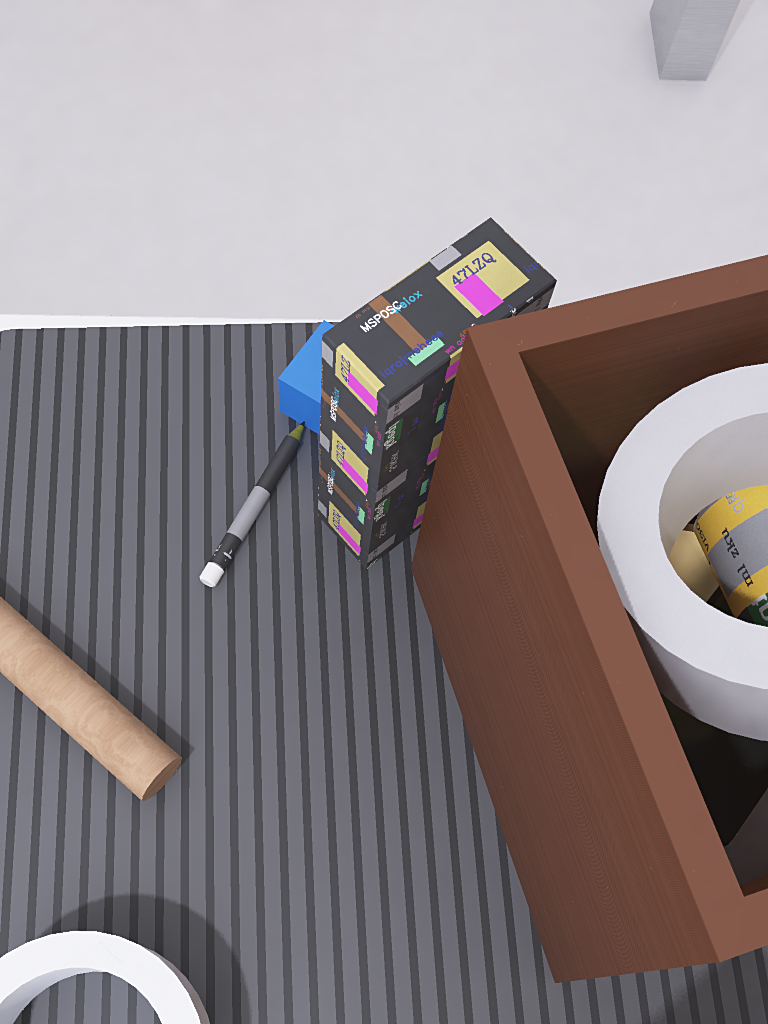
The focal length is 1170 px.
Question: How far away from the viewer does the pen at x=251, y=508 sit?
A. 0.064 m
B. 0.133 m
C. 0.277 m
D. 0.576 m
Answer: D.

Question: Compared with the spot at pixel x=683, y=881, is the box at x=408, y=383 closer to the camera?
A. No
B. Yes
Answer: A.

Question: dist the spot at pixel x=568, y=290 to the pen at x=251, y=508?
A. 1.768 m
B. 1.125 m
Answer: B.

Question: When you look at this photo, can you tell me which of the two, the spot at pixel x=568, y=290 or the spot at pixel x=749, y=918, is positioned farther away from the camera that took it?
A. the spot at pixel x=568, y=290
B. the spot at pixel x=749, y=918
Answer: A.

